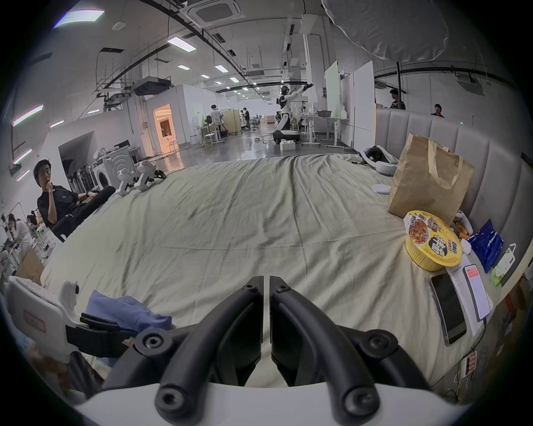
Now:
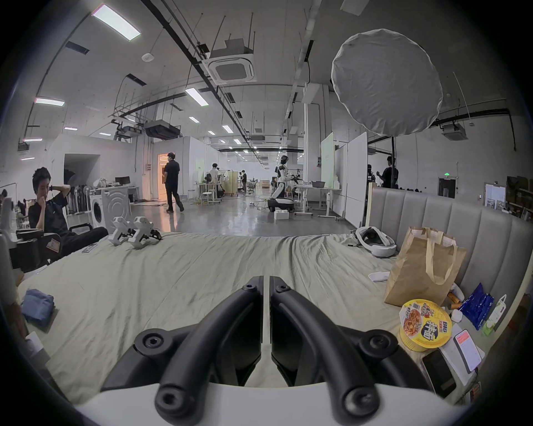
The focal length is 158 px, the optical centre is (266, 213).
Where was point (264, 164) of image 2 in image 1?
[267, 99]
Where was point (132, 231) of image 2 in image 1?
[137, 178]
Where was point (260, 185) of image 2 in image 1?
[265, 121]
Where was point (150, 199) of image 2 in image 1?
[154, 155]
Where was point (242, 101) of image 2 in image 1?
[233, 39]
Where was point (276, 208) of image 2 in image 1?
[282, 139]
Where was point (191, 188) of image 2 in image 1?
[193, 134]
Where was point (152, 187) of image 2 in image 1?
[154, 143]
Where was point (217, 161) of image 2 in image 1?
[215, 102]
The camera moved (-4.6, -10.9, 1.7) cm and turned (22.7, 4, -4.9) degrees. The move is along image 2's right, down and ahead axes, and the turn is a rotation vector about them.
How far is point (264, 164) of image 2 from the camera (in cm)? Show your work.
Same point in image 1: (267, 99)
Lens distortion: too large to triangulate
Depth ≈ 687.3 cm
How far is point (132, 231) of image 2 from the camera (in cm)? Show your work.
Same point in image 1: (137, 178)
Lens distortion: too large to triangulate
Depth ≈ 85.8 cm
